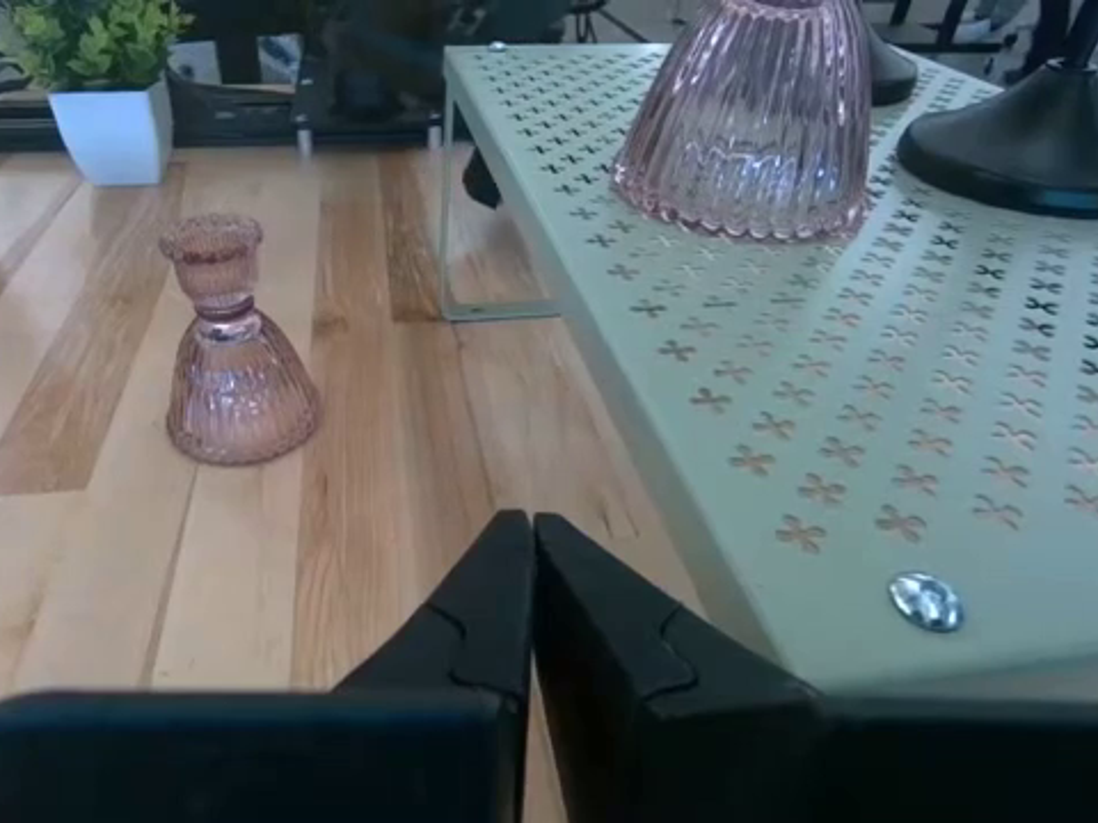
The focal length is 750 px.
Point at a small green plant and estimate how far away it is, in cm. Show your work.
Pixel: (85, 44)
Edges: (3, 45), (170, 45)
Size in pixels = 170 - 3 = 167 px
Actual size ~ 10.5 cm
Distance from the camera = focal length * actual size / size in pixels = 750 * 10.5 / 167 = 47.2 cm
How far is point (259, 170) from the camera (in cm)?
56.9
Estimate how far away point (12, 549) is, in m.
0.275
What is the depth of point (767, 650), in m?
0.095
